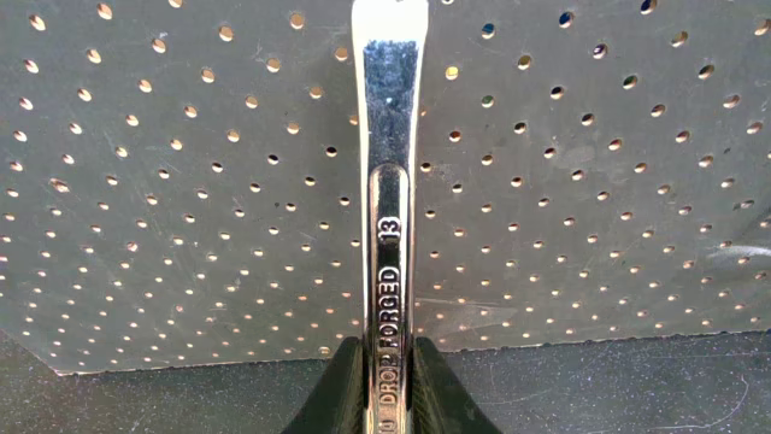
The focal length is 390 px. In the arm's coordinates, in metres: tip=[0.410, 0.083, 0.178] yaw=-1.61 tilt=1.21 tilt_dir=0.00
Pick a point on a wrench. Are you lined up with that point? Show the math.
Wrench: pixel (386, 181)
Where the gripper would land if lowered vertically: (378, 362)
Error right in the image ≈ 0.006 m
Error up in the image ≈ 0.019 m
Image right, in the arm's axes = (cos(yaw), sin(yaw)) = (cos(-1.61), sin(-1.61)) = (-0.039, -0.999)
Image up, in the arm's axes = (-sin(yaw), cos(yaw)) = (0.999, -0.039)
Move = error right * image right + error up * image up = 0.006 * (-0.039, -0.999) + 0.019 * (0.999, -0.039) = (0.019, -0.007) m
Target = tip + move = (0.410, 0.083) + (0.019, -0.007) = (0.429, 0.076) m
Length of the move = sqrt(0.019^2 + (-0.007)^2) = 0.02025 m
Lined up (within 0.02 m)? 0.02025 >= 0.02, so no
